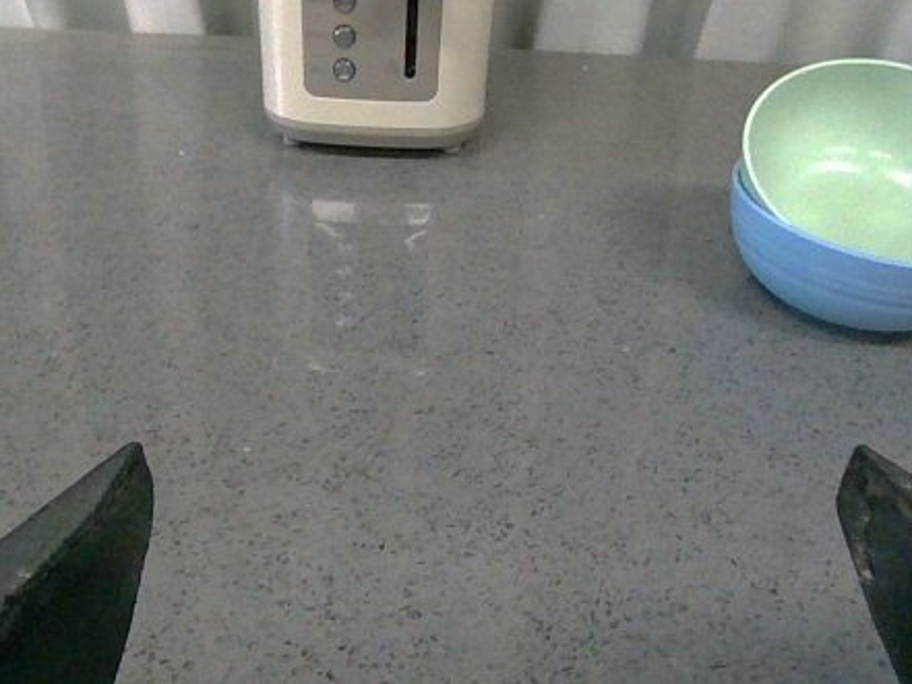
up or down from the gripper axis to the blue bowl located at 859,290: down
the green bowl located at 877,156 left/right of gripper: right
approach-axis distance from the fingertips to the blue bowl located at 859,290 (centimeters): 24
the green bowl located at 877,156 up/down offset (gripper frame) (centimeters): down: 9
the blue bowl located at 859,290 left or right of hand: right
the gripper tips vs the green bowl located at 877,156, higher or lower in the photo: lower
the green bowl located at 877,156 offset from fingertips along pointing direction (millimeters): 348
